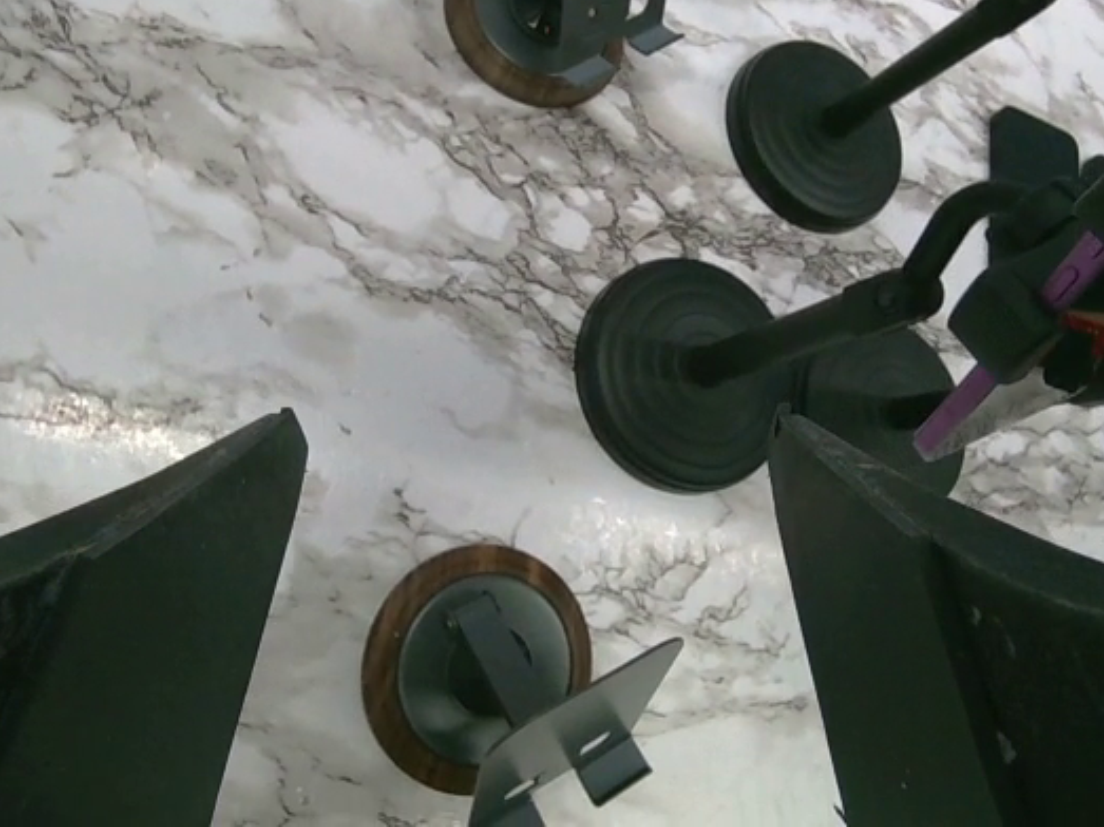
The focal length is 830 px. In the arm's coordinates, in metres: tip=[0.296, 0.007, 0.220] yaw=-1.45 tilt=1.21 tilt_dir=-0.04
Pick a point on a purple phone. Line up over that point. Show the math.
Purple phone: pixel (965, 416)
Spot straight below the gripper: (350, 519)
Offset right in the image ≈ 0.154 m
Offset up in the image ≈ 0.023 m
Image right, in the arm's axes = (cos(yaw), sin(yaw)) = (cos(-1.45), sin(-1.45)) = (0.121, -0.993)
Image up, in the arm's axes = (-sin(yaw), cos(yaw)) = (0.993, 0.121)
Move = offset right × image right + offset up × image up = 0.154 × (0.121, -0.993) + 0.023 × (0.993, 0.121) = (0.041, -0.150) m
Goal = tip + move = (0.296, 0.007) + (0.041, -0.150) = (0.337, -0.143) m
Length of the move = √(0.041² + (-0.150)²) = 0.156 m
Lined up to begin with (within 0.02 m)? 0.156 ≥ 0.02, so no
